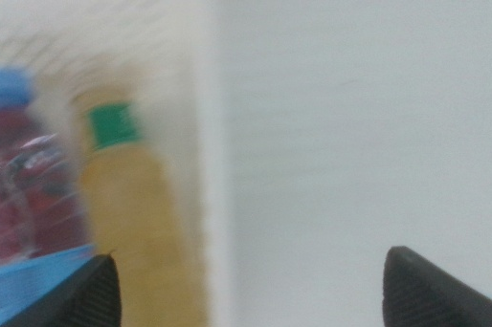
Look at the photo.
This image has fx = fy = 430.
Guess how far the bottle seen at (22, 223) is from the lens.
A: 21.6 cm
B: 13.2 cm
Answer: A
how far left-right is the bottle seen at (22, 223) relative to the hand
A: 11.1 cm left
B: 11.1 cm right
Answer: A
